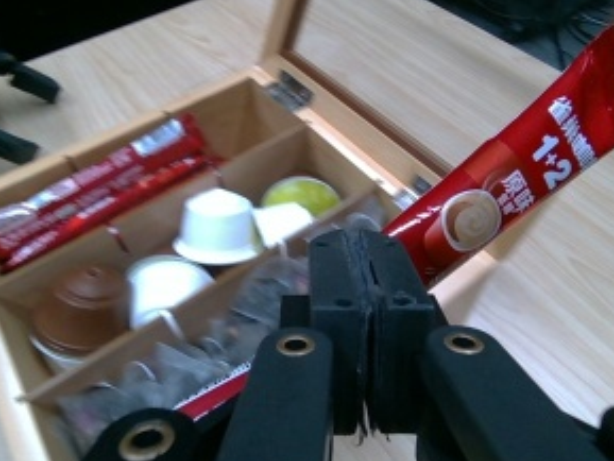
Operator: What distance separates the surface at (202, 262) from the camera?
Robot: 26.1 centimeters
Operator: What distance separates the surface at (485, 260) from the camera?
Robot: 23.7 centimeters
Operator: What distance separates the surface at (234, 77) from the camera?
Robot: 34.0 centimeters
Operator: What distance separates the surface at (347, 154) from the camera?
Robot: 28.6 centimeters
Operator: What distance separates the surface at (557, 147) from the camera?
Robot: 10.5 centimeters
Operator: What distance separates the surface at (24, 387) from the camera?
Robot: 20.7 centimeters
